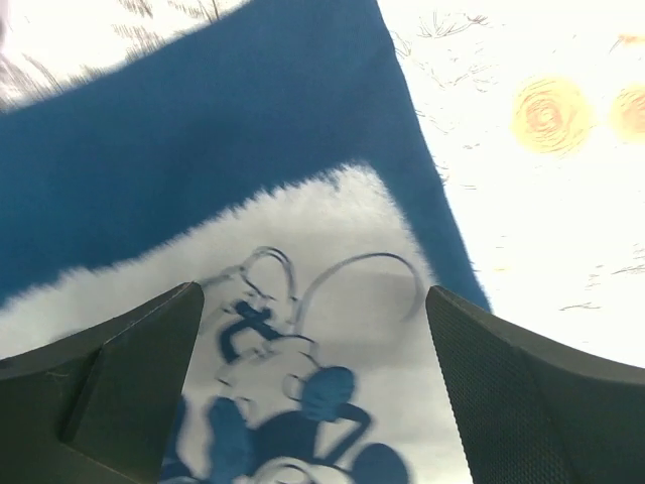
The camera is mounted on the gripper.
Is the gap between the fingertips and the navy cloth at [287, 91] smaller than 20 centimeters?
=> Yes
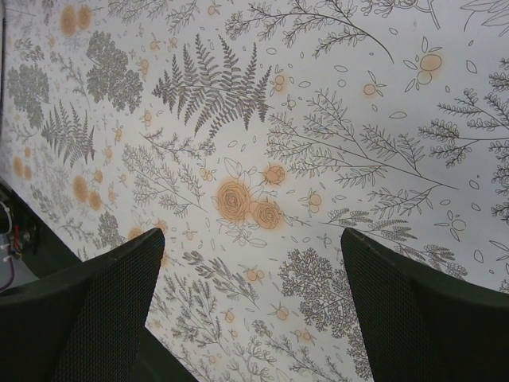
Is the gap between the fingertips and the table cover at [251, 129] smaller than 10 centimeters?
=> No
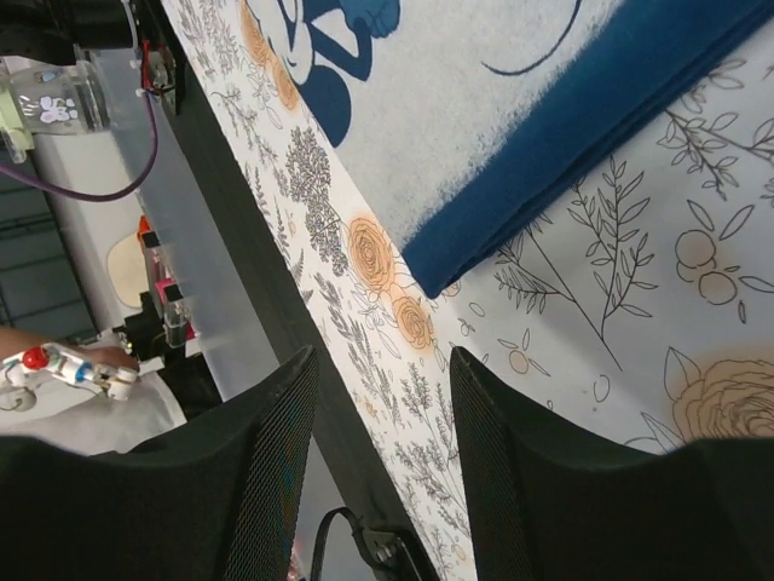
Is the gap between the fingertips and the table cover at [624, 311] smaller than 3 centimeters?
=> No
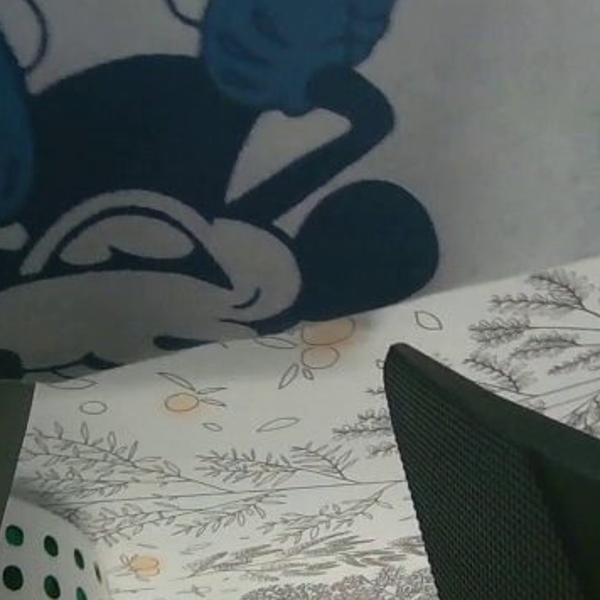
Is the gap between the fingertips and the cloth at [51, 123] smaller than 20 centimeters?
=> Yes
